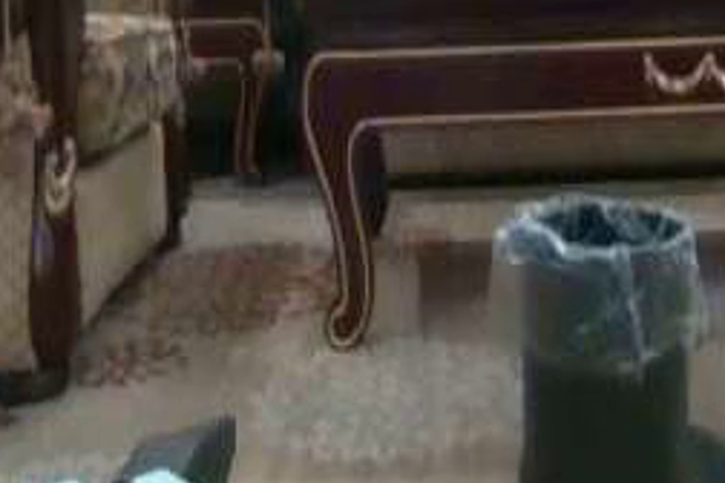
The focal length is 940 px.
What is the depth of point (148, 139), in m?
2.061
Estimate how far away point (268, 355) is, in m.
1.671
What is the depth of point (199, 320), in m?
1.852
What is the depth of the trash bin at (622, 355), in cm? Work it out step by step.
Physical size ≈ 20.5 cm
Edge pixels: (522, 368), (690, 347)
Apparent size = √((690 - 522)² + (368 - 347)²) = 169 px
Depth = focal length × physical size / apparent size = 940 × 20.5 / 169 = 114.0 cm
